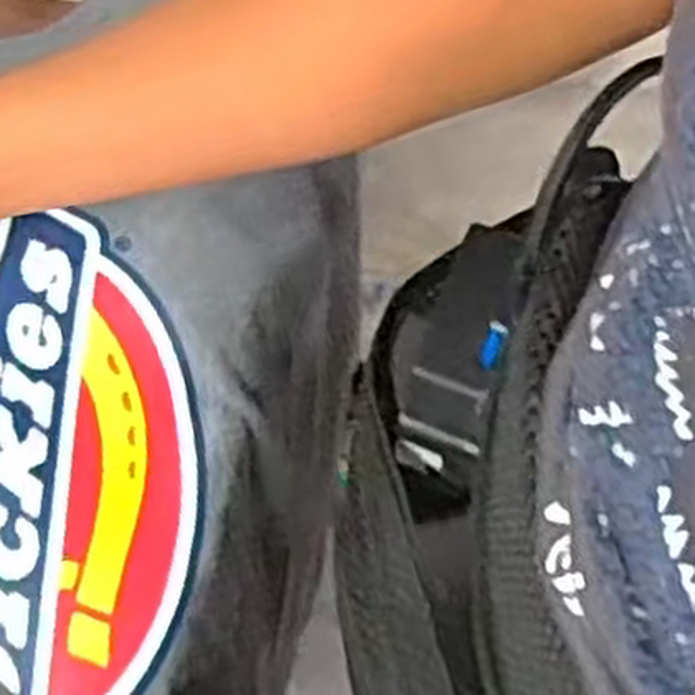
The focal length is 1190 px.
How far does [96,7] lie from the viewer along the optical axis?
49.1 centimetres

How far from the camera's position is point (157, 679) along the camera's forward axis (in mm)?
413

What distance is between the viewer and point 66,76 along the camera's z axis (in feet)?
1.282

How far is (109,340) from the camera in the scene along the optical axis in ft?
1.460

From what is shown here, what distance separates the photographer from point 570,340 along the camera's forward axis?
1.040 ft

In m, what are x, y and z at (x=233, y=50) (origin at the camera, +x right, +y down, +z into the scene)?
(-0.037, -0.098, 0.383)

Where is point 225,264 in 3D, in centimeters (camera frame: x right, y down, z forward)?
(-4.8, -3.3, 46.5)

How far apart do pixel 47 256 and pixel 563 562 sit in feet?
0.777

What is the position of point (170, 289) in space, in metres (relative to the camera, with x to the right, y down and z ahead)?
(-0.068, -0.022, 0.451)

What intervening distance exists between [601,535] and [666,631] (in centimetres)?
2.3

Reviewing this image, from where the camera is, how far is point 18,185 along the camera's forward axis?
395 mm

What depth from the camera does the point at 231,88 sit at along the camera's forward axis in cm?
38.7

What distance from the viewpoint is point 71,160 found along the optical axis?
39.4 centimetres

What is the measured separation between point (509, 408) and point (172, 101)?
146 mm

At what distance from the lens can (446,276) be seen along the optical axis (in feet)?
1.298
